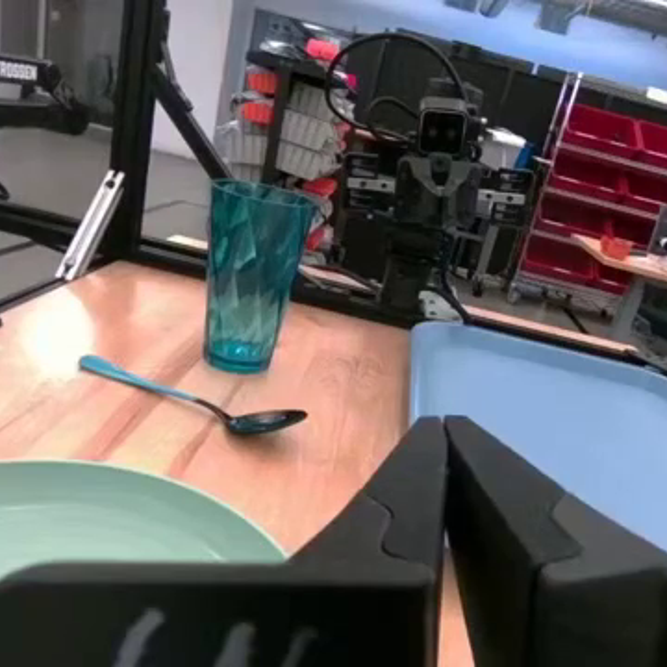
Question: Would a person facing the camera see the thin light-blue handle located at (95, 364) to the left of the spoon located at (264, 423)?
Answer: no

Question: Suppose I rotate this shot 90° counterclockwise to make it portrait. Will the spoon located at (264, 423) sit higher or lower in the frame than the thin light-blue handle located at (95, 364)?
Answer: higher

